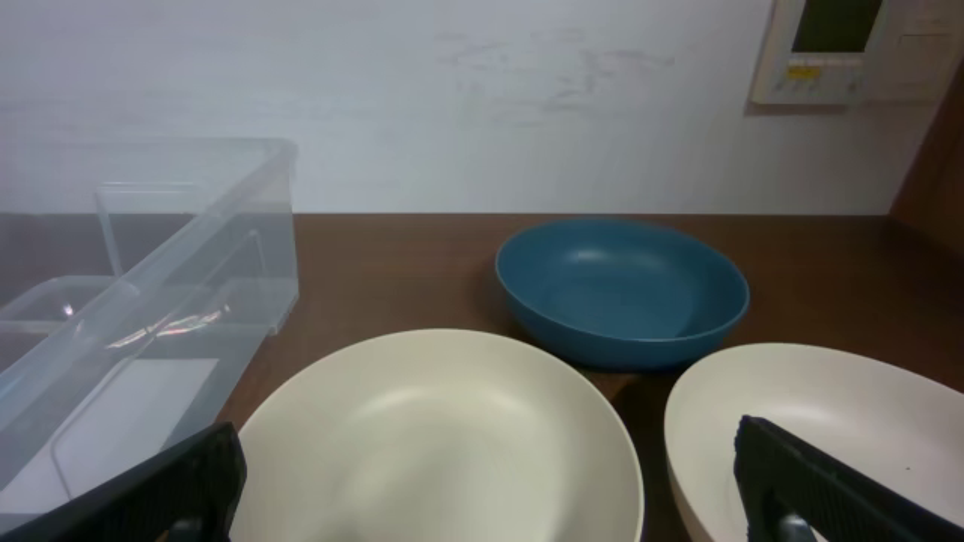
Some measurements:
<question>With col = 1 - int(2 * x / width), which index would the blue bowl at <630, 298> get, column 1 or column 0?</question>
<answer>Column 0</answer>
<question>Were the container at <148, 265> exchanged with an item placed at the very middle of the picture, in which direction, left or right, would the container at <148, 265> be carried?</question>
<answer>Right</answer>
